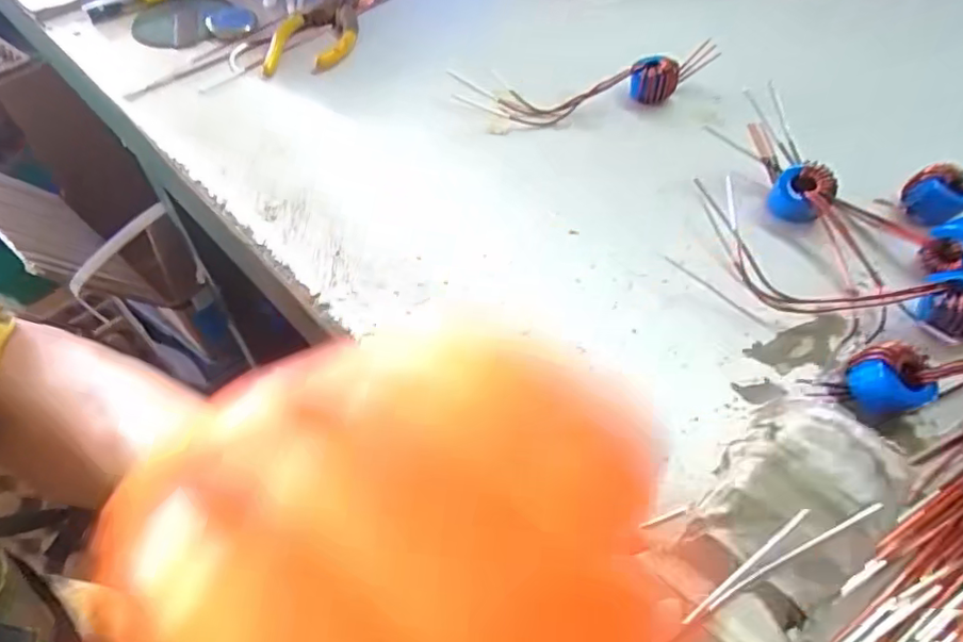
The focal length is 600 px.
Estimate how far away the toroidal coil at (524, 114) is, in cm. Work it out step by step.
Edges: (455, 97), (708, 65)
True size ≈ 17.0 cm
Size in the image = sqrt((708 - 455)^2 + (97 - 65)^2) = 255 px
Distance from the camera = focal length * true size / size in the image = 600 * 17.0 / 255 = 40.0 cm
